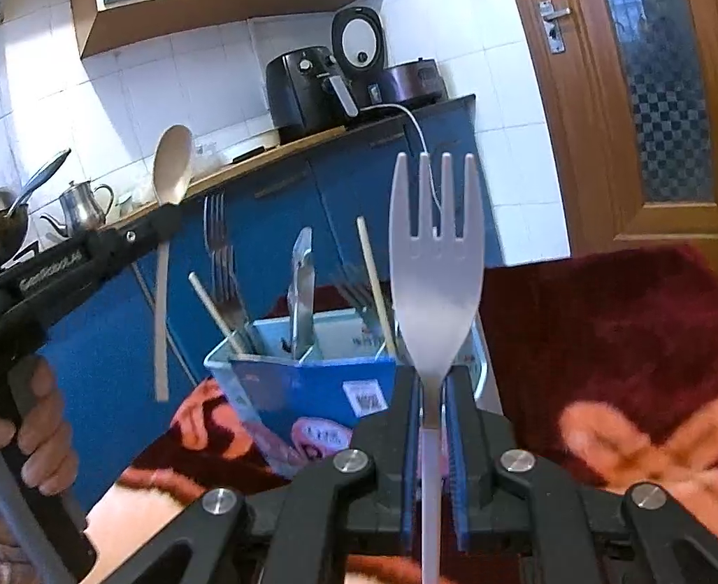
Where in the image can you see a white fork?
(438, 274)

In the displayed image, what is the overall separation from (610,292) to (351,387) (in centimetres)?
30.0

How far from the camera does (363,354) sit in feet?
0.97

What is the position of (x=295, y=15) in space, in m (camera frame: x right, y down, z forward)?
(-0.293, -1.073, 1.425)

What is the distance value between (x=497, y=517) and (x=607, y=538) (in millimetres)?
22

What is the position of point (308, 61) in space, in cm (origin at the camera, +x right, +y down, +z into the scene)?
(-17.1, -67.6, 114.3)

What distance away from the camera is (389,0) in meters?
1.39

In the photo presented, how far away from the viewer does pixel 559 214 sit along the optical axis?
4.619ft

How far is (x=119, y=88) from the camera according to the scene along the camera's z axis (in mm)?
1049

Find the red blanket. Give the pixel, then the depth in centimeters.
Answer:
(637, 344), 29.3 centimeters

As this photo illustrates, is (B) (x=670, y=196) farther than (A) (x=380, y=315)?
Yes

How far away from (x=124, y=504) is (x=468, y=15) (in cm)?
158.7

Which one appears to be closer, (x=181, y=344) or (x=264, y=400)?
(x=264, y=400)

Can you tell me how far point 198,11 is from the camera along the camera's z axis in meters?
1.04

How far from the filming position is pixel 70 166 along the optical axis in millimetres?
985

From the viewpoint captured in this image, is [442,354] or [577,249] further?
[577,249]

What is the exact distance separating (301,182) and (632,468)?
2.895ft

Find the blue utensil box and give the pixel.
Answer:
(316, 372)

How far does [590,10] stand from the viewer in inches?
37.18

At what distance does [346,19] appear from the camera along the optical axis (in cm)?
132.6
